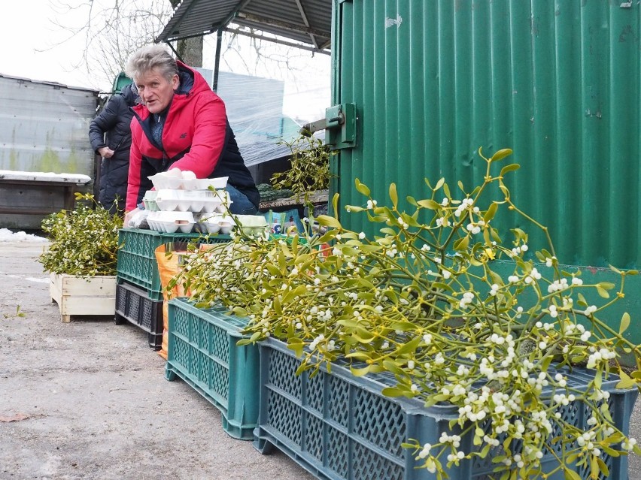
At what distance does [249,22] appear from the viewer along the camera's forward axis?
8328 mm

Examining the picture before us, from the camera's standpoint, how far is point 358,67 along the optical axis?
4.50 meters

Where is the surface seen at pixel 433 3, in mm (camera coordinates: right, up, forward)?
(721, 1508, 3826)

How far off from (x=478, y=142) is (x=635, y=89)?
0.92 metres

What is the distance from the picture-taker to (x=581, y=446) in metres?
1.30

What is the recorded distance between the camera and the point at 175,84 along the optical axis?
4.36 m

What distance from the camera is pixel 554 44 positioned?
10.1ft

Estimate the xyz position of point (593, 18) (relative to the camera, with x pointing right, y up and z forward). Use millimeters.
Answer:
(1295, 1054, 2855)

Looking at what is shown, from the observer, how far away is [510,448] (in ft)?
4.59

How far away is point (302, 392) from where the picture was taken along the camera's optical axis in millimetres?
1840

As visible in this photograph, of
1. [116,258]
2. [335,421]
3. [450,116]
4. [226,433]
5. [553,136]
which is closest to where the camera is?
[335,421]

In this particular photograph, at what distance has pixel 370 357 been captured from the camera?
1484 mm

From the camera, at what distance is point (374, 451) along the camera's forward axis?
4.94ft

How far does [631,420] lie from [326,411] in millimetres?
1357

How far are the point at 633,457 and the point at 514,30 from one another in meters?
2.23

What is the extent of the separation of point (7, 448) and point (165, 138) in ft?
9.10

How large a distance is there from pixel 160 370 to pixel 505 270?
6.36ft

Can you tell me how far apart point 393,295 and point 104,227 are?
12.5 ft

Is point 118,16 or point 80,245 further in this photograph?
point 118,16

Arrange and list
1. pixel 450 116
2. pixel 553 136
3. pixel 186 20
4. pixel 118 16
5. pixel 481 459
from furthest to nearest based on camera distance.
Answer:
pixel 118 16, pixel 186 20, pixel 450 116, pixel 553 136, pixel 481 459

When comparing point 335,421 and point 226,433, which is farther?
point 226,433

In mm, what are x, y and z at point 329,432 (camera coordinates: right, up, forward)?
(27, -548, 1710)

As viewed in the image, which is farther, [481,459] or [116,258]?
[116,258]
